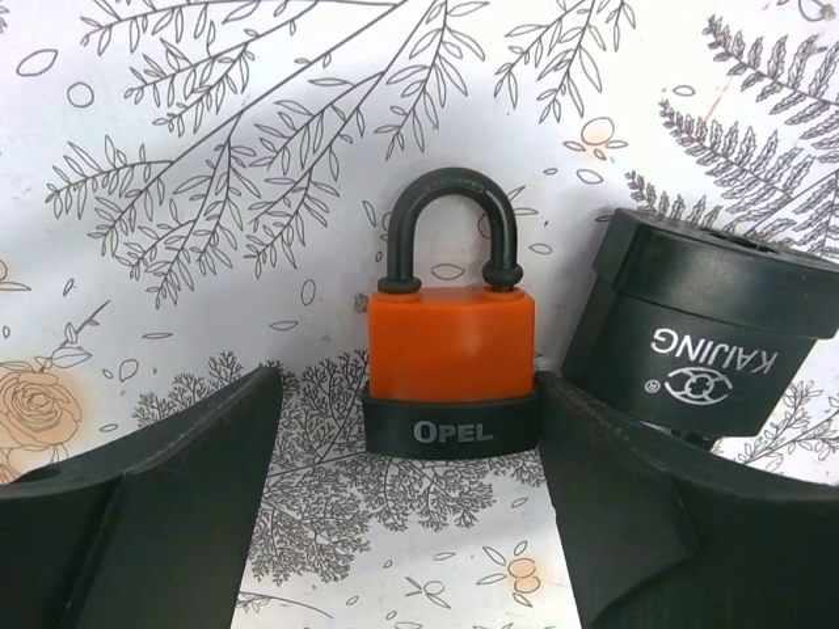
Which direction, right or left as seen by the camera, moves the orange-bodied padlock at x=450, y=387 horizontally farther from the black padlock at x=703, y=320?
left

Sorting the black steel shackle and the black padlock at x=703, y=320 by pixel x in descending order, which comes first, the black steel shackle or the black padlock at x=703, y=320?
the black padlock

